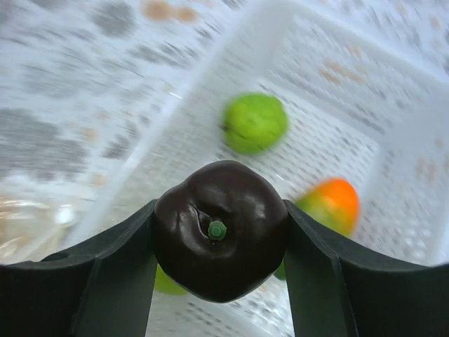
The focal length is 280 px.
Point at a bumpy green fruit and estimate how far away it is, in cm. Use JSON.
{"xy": [256, 122], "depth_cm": 27.7}
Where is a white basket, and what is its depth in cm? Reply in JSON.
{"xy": [365, 105], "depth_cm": 33.6}
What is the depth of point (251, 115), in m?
0.276
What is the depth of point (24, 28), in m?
0.351
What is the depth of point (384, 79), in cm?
30.7
